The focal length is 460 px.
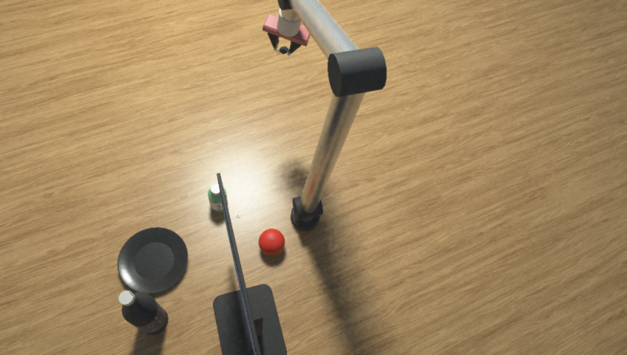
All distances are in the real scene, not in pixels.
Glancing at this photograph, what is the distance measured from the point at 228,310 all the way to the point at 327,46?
0.82 metres

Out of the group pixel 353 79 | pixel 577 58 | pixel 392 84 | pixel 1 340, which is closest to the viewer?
pixel 353 79

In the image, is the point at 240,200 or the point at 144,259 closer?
the point at 144,259

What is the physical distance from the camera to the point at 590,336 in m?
1.37

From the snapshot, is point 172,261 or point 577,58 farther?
point 577,58

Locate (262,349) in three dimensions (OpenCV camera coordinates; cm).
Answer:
(-14.0, 46.9, 124.8)

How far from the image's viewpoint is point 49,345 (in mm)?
1207

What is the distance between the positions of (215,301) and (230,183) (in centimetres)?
37.8

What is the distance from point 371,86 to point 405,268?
827mm

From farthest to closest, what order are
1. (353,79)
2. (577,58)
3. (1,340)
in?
(577,58)
(1,340)
(353,79)

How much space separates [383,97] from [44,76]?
46.96 inches

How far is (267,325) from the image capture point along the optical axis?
50.26 inches

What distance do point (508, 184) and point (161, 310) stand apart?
3.878ft

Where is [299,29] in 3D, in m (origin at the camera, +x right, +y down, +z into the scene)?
(-0.035, -0.372, 1.153)

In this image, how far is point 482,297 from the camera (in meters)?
1.39

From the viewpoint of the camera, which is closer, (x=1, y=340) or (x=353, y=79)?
(x=353, y=79)

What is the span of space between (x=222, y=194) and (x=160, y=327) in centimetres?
48.9

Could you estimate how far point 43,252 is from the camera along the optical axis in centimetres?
131.2

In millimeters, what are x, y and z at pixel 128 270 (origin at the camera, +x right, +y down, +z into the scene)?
(-528, 265, 1304)

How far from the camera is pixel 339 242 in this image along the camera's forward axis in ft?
4.66

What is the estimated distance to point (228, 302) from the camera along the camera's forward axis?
129.4 centimetres

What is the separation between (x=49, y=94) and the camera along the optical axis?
1547 mm

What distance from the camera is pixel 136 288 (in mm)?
1278
